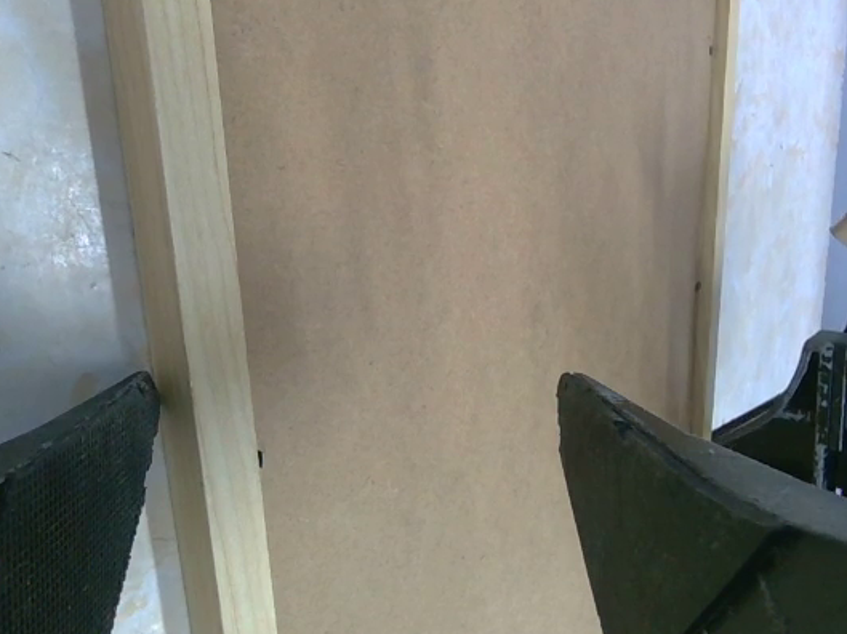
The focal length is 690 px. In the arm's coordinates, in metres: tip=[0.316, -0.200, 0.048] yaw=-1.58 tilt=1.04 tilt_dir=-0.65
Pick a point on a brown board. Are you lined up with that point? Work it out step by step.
Brown board: at (465, 63)
Where the gripper would land if lowered vertically: (276, 373)
Gap right in the picture ≈ 0.070 m
Gap up in the picture ≈ 0.085 m
Picture right, in the arm's axes = (cos(yaw), sin(yaw)) = (cos(-1.58), sin(-1.58)) = (-0.009, -1.000)
Picture up, in the arm's axes = (-sin(yaw), cos(yaw)) = (1.000, -0.009)
Move = gap right × picture right + gap up × picture up = 0.070 × (-0.009, -1.000) + 0.085 × (1.000, -0.009) = (0.084, -0.071) m
Goal = tip + move = (0.316, -0.200) + (0.084, -0.071) = (0.400, -0.271) m
Distance to move = √(0.084² + (-0.071)²) = 0.110 m
Lined up (within 0.02 m)? 0.110 ≥ 0.02, so no
